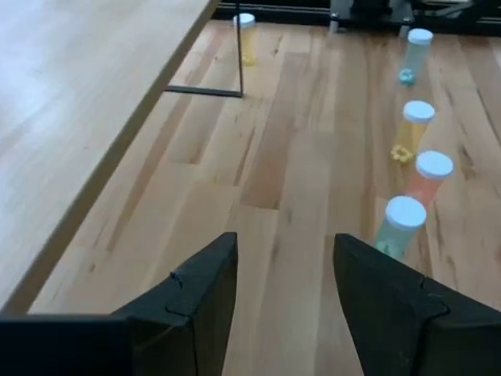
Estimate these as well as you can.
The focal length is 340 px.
Taken left-right from the claw, the white cap located at <406, 210> is located 9.2 centimeters to the right.
The side offset from the fingertips to the yellow bottle located at <418, 110> works out to 13.3 centimeters to the right.
